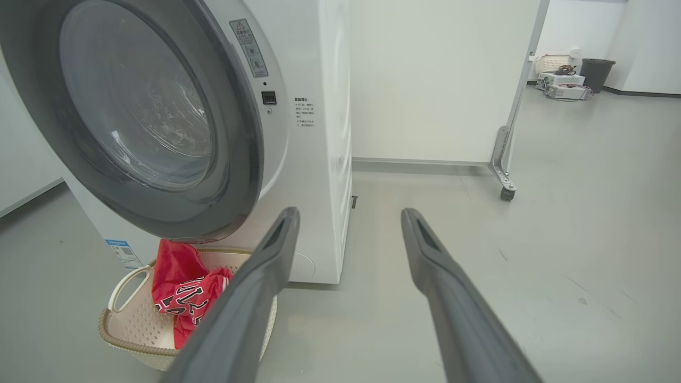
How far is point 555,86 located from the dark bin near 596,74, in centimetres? 42.9 cm
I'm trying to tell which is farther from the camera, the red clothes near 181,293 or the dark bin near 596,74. The dark bin
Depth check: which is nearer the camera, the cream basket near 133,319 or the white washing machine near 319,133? The white washing machine
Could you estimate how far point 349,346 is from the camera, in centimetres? 53.3 cm
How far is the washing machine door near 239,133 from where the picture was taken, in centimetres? 32.9 cm
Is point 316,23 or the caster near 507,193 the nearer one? Point 316,23
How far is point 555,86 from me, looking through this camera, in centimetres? 220.9 cm
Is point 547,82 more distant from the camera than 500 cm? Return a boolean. False
